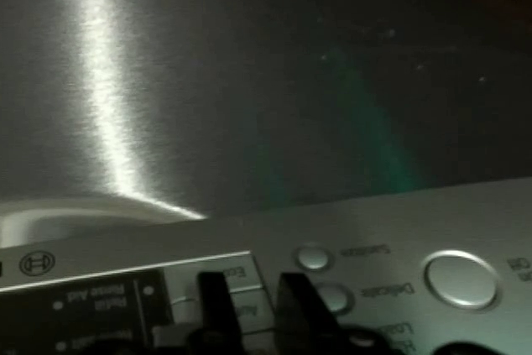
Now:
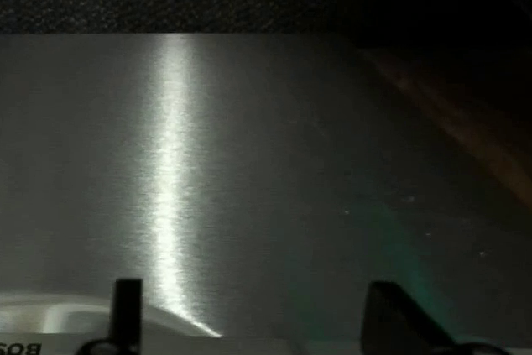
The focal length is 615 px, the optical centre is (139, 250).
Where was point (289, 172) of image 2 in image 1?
[248, 24]
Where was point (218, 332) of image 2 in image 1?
[203, 214]
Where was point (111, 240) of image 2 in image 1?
[60, 130]
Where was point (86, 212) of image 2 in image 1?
[25, 103]
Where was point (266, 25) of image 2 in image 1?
out of view
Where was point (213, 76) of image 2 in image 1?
out of view
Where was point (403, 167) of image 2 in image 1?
[372, 1]
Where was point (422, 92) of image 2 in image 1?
out of view
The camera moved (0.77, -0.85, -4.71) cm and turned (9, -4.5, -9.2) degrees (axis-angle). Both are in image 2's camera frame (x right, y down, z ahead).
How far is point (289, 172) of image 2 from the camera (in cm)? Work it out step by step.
Match in image 1: (248, 24)
Lens distortion: small
Without the rotation = (248, 24) rotated by (-9, 4.5, 9.2) degrees = (319, 148)
Parallax in x = 319 - 289 = 30 px
Pixels from centre = 319 - 139 = 180 px
Depth = (focal length · move right - pixels from centre · move ahead) / parallax = (615 · 0.77 - 180 · (-4.71)) / 30 = (473.55 - (-847.8)) / 30 = 1321.35 / 30 = 44.0 cm
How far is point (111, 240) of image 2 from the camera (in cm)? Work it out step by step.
Match in image 1: (60, 130)
Lens distortion: small
Without the rotation = (60, 130) rotated by (-9, 4.5, 9.2) degrees = (122, 221)
Parallax in y = 221 - 240 = -19 px
Pixels from centre = 221 - 250 = -29 px
Depth = (focal length · move down - pixels from centre · move ahead) / parallax = (615 · (-0.85) - (-29) · (-4.71)) / (-19) = (-522.75 - 136.59) / (-19) = -659.34 / (-19) = 34.7 cm
